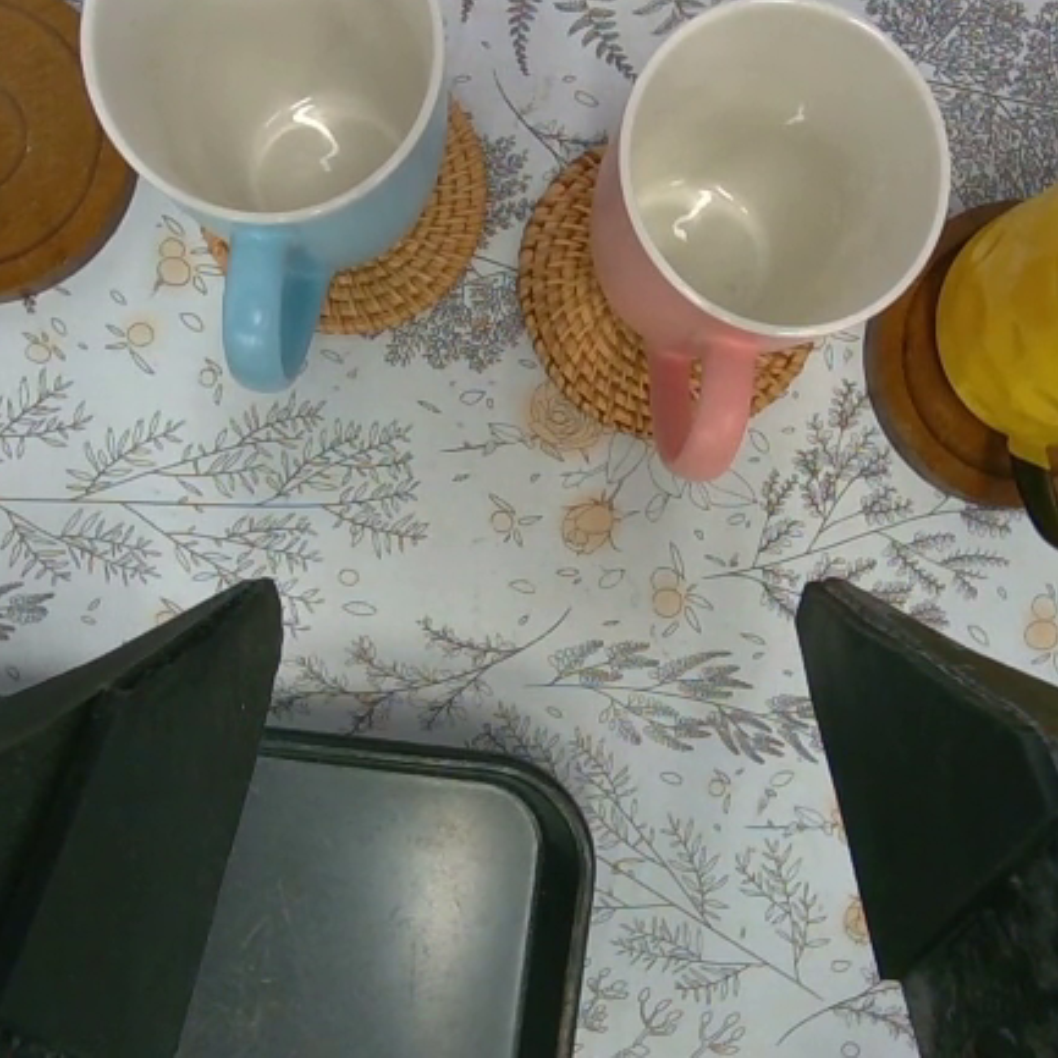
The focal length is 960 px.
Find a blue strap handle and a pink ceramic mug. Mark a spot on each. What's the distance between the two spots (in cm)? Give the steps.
Blue strap handle: at (277, 287), depth ≈ 22.3 cm
Pink ceramic mug: at (770, 191), depth ≈ 30.7 cm
Offset across the image ≈ 14.4 cm
Depth offset = 30.7 - 22.3 = 8.4 cm
Straight-line distance = √(offset across the image² + depth offset²) = √(14.4² + 8.4²) = 16.7 cm
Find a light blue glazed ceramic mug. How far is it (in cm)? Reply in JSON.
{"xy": [260, 32], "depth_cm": 27.4}
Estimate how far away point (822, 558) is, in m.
0.34
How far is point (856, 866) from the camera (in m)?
0.13
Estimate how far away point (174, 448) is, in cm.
32.0
